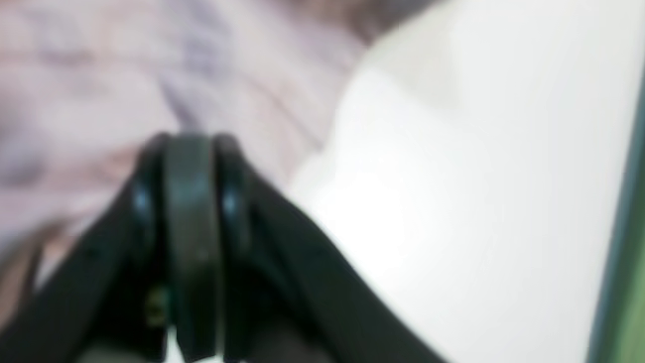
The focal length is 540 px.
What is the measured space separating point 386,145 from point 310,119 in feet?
0.104

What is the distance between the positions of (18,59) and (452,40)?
5.89 inches

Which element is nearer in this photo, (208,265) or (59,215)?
(208,265)

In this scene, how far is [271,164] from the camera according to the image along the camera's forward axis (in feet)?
0.600

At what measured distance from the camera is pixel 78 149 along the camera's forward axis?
0.153 m

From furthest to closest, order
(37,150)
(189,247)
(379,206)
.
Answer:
1. (379,206)
2. (37,150)
3. (189,247)

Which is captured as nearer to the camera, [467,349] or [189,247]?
[189,247]

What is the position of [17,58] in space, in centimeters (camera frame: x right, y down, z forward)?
(-8.9, -3.7, 14.8)

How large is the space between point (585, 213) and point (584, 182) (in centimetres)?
1.3

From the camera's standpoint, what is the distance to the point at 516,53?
225 mm

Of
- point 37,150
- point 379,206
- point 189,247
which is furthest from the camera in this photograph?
point 379,206

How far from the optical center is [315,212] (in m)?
0.195

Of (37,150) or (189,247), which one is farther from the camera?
(37,150)

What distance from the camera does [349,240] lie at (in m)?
0.201

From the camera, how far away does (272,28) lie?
18.2 centimetres

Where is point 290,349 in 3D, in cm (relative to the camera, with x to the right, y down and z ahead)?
(-0.5, 2.5, 8.2)

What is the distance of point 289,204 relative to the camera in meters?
0.096

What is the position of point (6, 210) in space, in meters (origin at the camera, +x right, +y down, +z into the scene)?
(-0.092, 0.008, 0.144)

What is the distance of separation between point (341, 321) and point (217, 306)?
3.0 cm

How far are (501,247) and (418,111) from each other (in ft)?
0.213

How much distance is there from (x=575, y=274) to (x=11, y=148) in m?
0.221

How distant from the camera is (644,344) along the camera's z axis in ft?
0.856

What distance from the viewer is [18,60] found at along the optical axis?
0.486 feet
